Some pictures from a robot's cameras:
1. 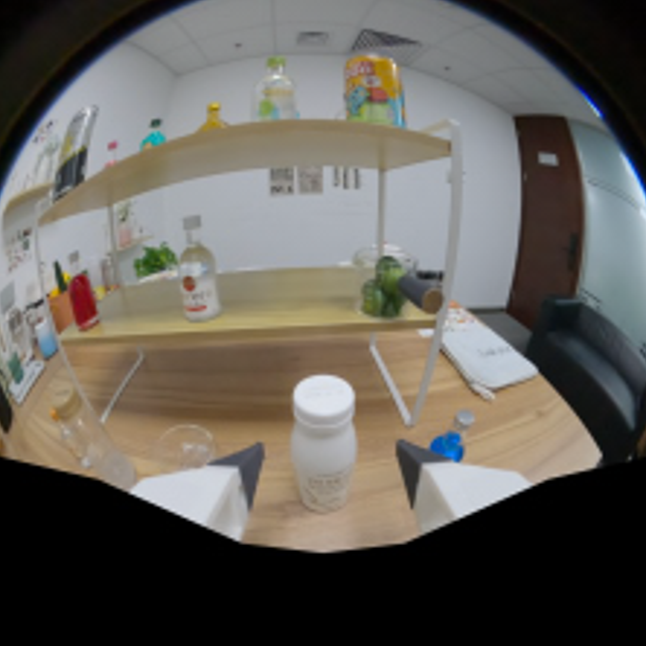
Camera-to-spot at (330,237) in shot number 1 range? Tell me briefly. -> 198.2 centimetres from the camera.
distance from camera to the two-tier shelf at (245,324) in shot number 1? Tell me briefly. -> 22.0 centimetres, roughly.
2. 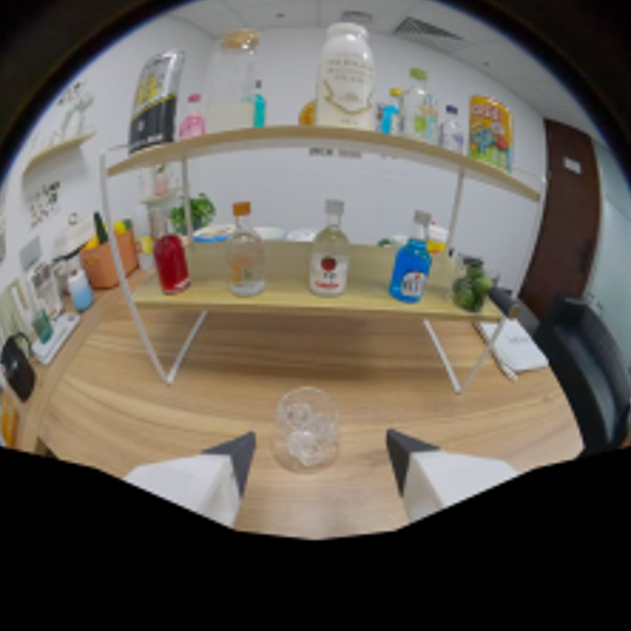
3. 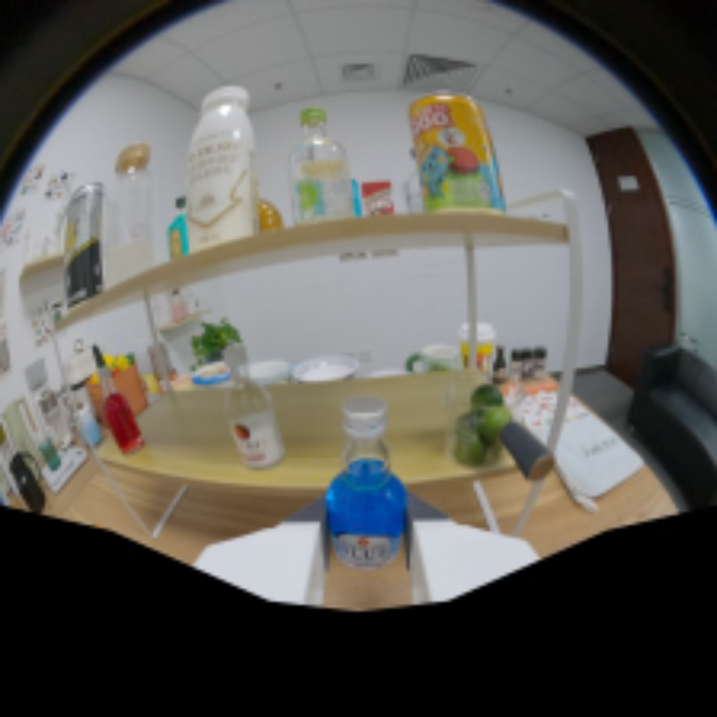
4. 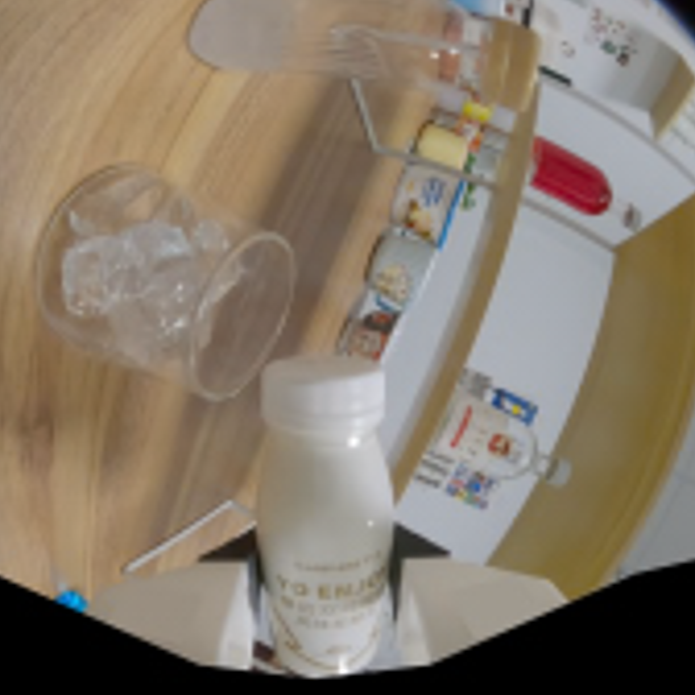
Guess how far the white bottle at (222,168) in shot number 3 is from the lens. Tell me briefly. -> Estimated at 12.9 centimetres.
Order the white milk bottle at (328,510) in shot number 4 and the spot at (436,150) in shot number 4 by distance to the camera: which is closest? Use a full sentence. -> The white milk bottle at (328,510) in shot number 4 is nearer.
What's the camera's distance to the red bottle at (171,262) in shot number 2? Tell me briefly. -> I'd say 23.8 centimetres.
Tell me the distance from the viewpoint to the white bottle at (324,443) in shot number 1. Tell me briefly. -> 14.3 centimetres or so.
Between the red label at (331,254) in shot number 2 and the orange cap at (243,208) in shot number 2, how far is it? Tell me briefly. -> Just about 9.5 centimetres.
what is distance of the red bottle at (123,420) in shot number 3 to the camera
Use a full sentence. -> The camera is 21.2 centimetres from the red bottle at (123,420) in shot number 3.
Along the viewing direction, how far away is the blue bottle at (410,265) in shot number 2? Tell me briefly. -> It's about 23.9 centimetres away.
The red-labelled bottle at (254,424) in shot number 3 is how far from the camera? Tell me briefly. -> Depth: 19.1 centimetres.
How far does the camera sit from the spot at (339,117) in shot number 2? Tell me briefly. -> I'd say 15.5 centimetres.
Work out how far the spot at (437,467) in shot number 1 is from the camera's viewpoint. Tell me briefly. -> Roughly 8.4 centimetres from the viewpoint.
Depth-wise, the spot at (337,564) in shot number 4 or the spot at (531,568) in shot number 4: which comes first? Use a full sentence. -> The nearer one is the spot at (337,564) in shot number 4.
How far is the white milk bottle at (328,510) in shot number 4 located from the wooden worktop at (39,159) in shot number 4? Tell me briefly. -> Roughly 15.3 centimetres.
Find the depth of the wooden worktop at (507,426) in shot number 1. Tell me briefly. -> 27.5 centimetres or so.
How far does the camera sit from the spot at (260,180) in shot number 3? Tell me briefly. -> Close to 168.3 centimetres.
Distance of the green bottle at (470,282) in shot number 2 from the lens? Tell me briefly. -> Roughly 23.8 centimetres.
